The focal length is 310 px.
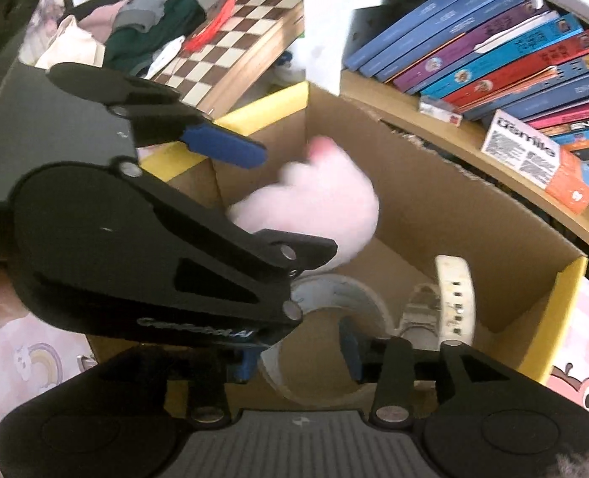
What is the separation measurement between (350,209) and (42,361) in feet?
1.008

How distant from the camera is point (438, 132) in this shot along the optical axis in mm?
318

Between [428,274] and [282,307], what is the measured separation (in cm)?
19.3

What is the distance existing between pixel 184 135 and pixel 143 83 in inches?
1.53

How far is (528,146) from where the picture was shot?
0.252m

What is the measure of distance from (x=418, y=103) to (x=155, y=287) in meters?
0.390

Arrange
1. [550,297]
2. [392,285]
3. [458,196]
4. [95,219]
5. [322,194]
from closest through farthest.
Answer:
[95,219], [550,297], [458,196], [322,194], [392,285]

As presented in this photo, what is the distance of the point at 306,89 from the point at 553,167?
0.873 feet

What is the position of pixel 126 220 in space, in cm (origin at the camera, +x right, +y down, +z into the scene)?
(-4.3, -0.5, 7.2)

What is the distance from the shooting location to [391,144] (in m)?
0.200

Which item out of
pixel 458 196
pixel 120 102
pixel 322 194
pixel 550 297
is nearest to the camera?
pixel 120 102

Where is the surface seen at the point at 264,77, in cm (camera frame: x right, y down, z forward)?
(-4.9, -25.9, 45.5)

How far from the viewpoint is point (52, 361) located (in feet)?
0.686

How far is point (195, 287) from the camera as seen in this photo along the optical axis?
0.082m

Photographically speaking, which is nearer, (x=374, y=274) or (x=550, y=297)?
(x=550, y=297)

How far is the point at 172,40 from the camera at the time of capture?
41.8cm

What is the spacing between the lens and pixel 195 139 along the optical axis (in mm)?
155

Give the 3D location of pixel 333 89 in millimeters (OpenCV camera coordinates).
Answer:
(48, -186, 357)

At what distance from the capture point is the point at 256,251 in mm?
100

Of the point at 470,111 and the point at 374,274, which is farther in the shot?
the point at 470,111

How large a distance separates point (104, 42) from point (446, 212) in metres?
0.516

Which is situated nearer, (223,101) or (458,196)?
(458,196)

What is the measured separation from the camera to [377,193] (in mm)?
234
